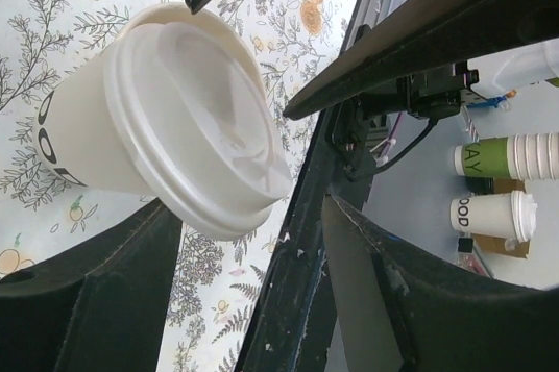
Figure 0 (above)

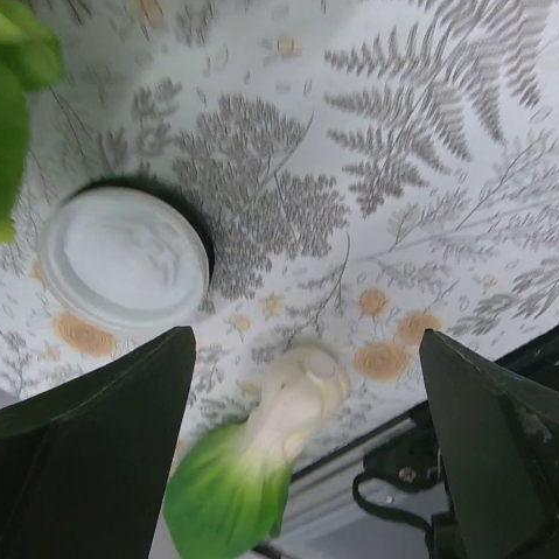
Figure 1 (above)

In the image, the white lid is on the left.
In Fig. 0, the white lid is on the left.
